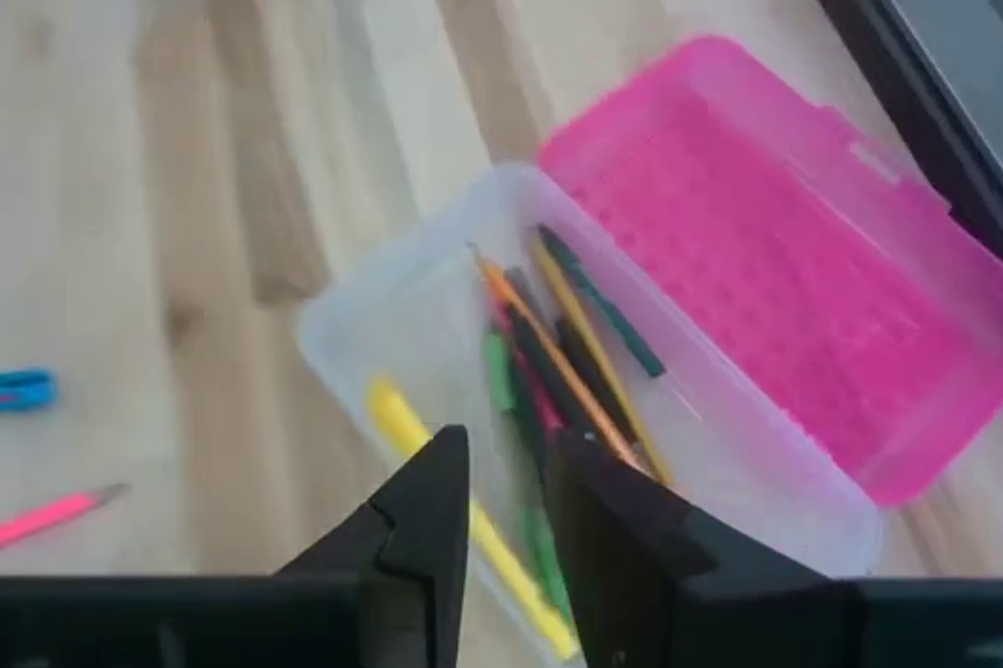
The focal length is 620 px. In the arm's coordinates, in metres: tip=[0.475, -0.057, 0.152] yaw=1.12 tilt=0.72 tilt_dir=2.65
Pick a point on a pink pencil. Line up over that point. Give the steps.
Pink pencil: pixel (80, 502)
Where the gripper would land: (462, 521)
Error right in the image ≈ -0.161 m
Error up in the image ≈ 0.007 m
Image right, in the arm's axes = (cos(yaw), sin(yaw)) = (cos(1.12), sin(1.12)) = (0.436, 0.900)
Image up, in the arm's axes = (-sin(yaw), cos(yaw)) = (-0.900, 0.436)
Move = error right · image right + error up · image up = -0.161 · (0.436, 0.900) + 0.007 · (-0.900, 0.436) = (-0.076, -0.142) m
Goal = tip + move = (0.475, -0.057) + (-0.076, -0.142) = (0.399, -0.199) m
Length of the move = √((-0.076)² + (-0.142)²) = 0.161 m
Lined up before the move (within 0.02 m)? 0.161 ≥ 0.02, so no
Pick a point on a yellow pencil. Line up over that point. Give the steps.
Yellow pencil: pixel (400, 424)
Where the gripper would land: (462, 521)
Error right in the image ≈ -0.027 m
Error up in the image ≈ 0.038 m
Image right, in the arm's axes = (cos(yaw), sin(yaw)) = (cos(1.12), sin(1.12)) = (0.436, 0.900)
Image up, in the arm's axes = (-sin(yaw), cos(yaw)) = (-0.900, 0.436)
Move = error right · image right + error up · image up = -0.027 · (0.436, 0.900) + 0.038 · (-0.900, 0.436) = (-0.046, -0.008) m
Goal = tip + move = (0.475, -0.057) + (-0.046, -0.008) = (0.429, -0.065) m
Length of the move = √((-0.046)² + (-0.008)²) = 0.047 m
Lined up before the move (within 0.02 m)? 0.047 ≥ 0.02, so no
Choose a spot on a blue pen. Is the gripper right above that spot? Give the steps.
Blue pen: pixel (14, 390)
Where the gripper would land: (462, 521)
Error right in the image ≈ -0.195 m
Error up in the image ≈ 0.052 m
Image right, in the arm's axes = (cos(yaw), sin(yaw)) = (cos(1.12), sin(1.12)) = (0.436, 0.900)
Image up, in the arm's axes = (-sin(yaw), cos(yaw)) = (-0.900, 0.436)
Move = error right · image right + error up · image up = -0.195 · (0.436, 0.900) + 0.052 · (-0.900, 0.436) = (-0.132, -0.153) m
Goal = tip + move = (0.475, -0.057) + (-0.132, -0.153) = (0.343, -0.210) m
Length of the move = √((-0.132)² + (-0.153)²) = 0.202 m
Lined up (within 0.02 m)? 0.202 ≥ 0.02, so no
